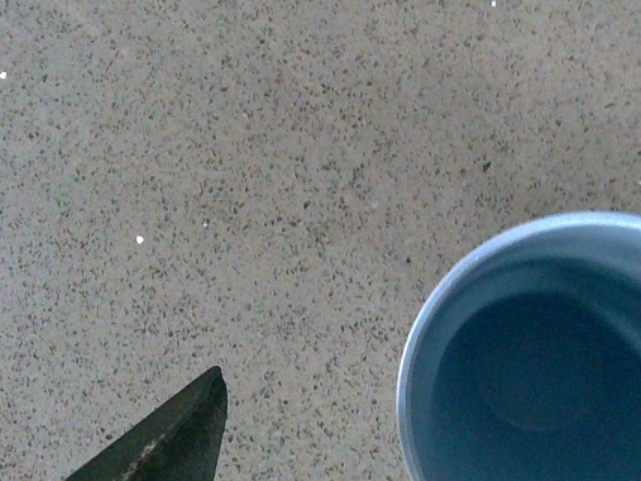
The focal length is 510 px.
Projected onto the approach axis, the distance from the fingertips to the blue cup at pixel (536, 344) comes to 0.082 m.
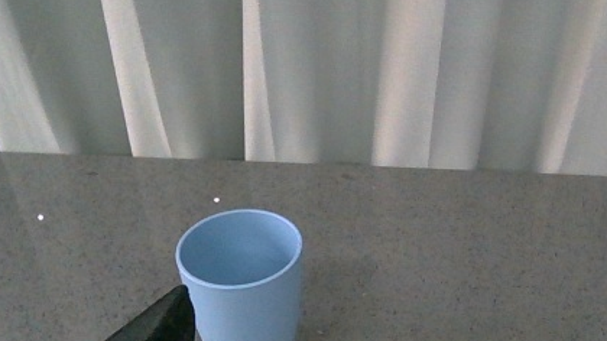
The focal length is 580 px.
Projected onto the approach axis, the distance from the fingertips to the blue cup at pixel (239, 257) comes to 0.256 m.
